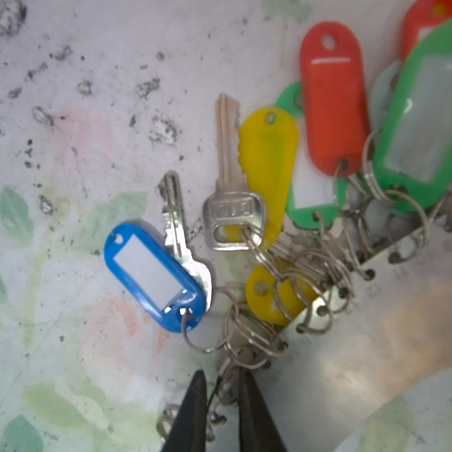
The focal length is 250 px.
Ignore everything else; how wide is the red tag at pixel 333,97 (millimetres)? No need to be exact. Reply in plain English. About 21 millimeters, judging by the image.
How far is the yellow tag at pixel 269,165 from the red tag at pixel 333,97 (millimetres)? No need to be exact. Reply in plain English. Somewhere around 29 millimeters.
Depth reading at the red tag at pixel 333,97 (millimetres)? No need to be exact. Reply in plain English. It's about 86 millimeters away.
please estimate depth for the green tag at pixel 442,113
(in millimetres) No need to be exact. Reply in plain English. Its depth is about 76 millimeters.
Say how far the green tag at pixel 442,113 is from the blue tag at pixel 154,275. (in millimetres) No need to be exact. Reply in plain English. It comes to 108 millimeters.
